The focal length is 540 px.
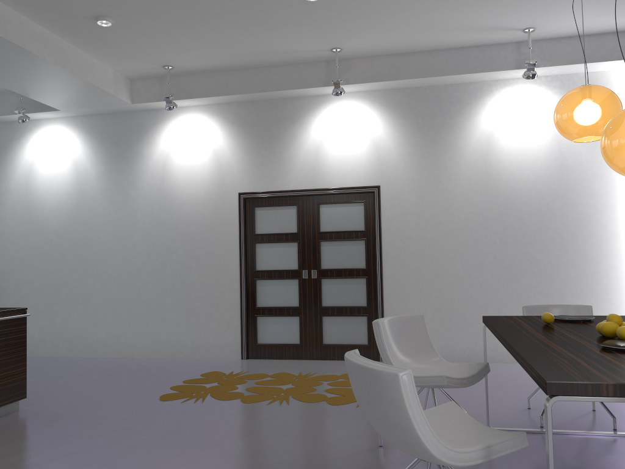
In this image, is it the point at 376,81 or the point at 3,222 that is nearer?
the point at 376,81

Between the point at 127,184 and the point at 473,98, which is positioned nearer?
the point at 473,98

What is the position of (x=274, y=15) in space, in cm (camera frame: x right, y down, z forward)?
(-35, -205, 508)

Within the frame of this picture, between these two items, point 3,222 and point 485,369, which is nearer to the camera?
point 485,369

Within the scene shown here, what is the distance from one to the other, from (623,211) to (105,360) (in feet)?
20.7

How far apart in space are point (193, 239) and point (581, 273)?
15.0 ft

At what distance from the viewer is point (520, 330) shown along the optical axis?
3.02 metres

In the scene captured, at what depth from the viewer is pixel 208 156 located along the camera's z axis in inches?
270

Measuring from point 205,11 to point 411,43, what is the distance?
2.20 meters

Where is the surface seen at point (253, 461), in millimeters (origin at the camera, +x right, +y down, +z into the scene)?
(-353, 1364, 3247)

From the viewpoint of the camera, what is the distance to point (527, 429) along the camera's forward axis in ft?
12.1

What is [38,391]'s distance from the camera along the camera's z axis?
5225 millimetres

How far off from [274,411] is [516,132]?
4.06 m

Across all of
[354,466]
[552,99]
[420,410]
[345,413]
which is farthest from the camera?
[552,99]

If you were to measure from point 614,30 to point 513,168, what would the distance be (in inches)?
66.6

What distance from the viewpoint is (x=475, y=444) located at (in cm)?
208

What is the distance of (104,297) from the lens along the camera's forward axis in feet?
23.2

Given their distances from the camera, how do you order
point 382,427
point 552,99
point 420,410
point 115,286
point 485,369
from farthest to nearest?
point 115,286, point 552,99, point 485,369, point 382,427, point 420,410

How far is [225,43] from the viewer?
569 cm

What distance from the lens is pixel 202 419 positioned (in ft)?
13.6

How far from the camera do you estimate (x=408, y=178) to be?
6333 mm

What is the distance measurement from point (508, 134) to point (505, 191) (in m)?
0.65

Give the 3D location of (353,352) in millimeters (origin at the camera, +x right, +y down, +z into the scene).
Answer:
(175, 506, 2332)
